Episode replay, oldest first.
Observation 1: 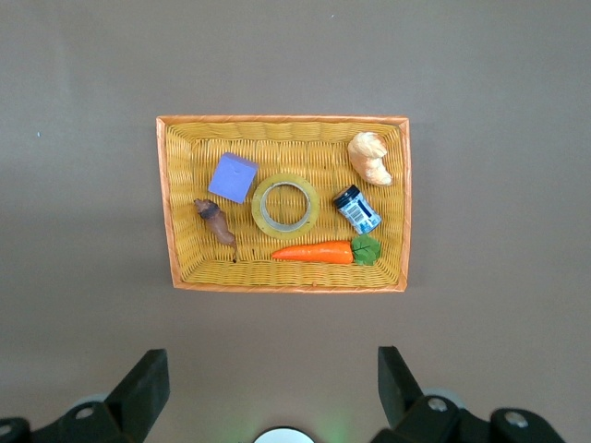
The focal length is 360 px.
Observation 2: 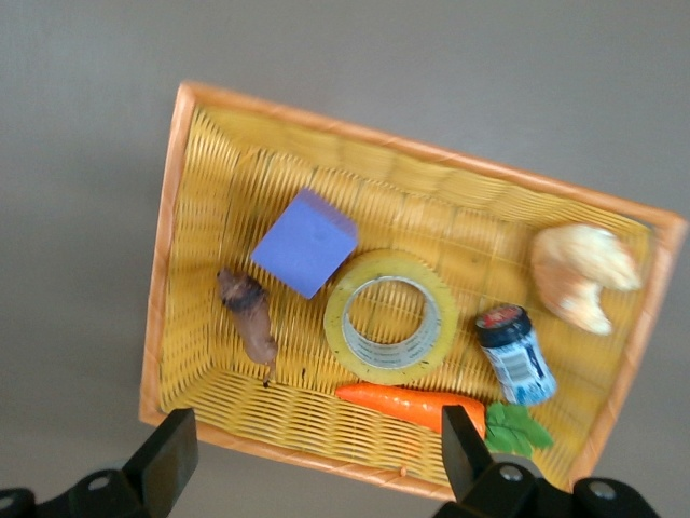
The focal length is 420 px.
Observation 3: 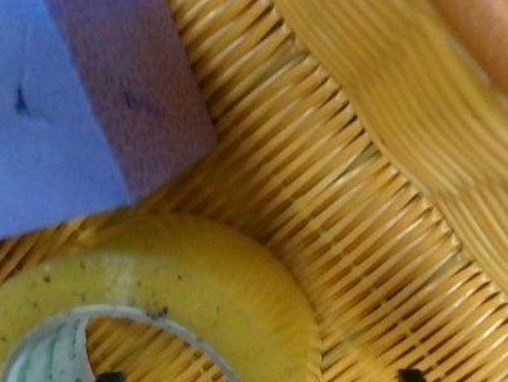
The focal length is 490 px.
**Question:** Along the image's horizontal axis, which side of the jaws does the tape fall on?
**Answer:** Left.

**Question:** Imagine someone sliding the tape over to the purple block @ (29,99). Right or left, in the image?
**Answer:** Left.

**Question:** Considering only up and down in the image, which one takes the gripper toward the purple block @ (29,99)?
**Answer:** Up.

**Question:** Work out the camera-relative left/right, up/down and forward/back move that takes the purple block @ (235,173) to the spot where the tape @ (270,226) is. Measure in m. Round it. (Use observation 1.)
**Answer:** 0.05 meters right, then 0.09 meters down, then 0.03 meters forward.

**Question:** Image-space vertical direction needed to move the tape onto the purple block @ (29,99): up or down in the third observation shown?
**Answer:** Up.

